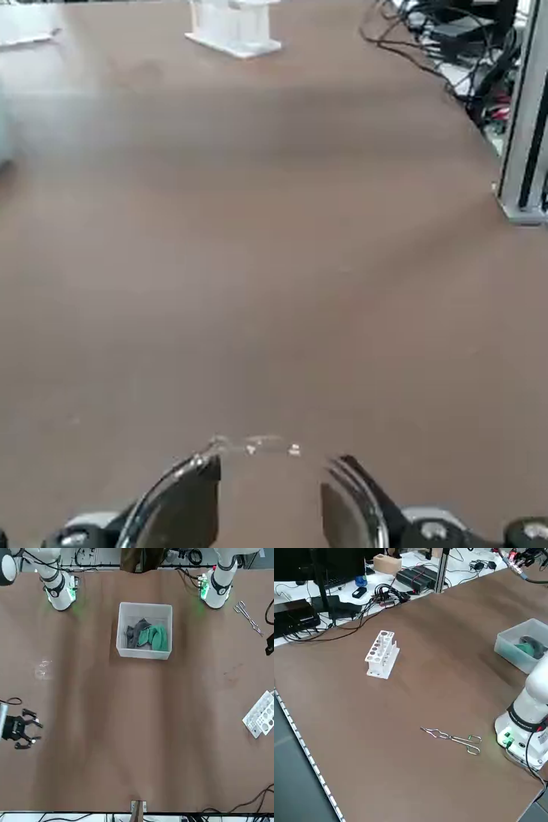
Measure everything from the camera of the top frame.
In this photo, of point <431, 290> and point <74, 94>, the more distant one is point <74, 94>.
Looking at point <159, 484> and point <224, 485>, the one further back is point <224, 485>.
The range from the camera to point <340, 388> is 43cm.
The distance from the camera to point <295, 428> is 41cm.
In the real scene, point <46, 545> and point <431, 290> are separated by 46cm, point to point.
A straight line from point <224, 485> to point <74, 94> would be 85cm long.
